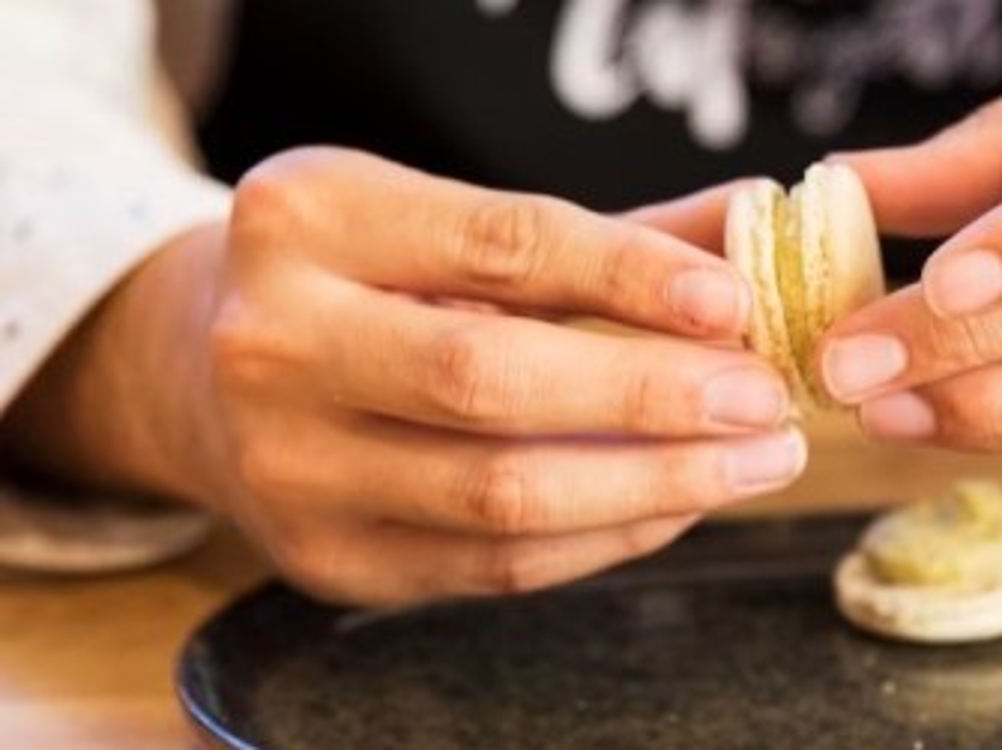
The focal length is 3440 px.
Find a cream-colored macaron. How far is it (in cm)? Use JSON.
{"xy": [803, 267], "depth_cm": 66.6}
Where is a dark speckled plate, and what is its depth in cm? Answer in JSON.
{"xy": [779, 691], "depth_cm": 68.1}
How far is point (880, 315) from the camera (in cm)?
65.3
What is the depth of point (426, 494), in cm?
67.5
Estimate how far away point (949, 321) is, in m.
0.642
